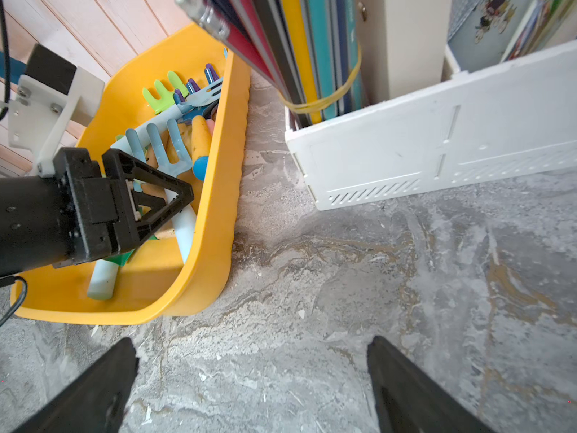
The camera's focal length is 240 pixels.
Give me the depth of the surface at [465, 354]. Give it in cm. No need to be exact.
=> about 15 cm
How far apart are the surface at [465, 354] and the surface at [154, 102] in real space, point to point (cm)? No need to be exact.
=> about 44 cm
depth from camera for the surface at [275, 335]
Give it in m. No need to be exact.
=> about 0.19 m
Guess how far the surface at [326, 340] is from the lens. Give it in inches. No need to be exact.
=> about 7 in
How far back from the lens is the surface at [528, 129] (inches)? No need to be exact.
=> about 6 in
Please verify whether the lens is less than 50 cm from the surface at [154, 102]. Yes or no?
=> yes
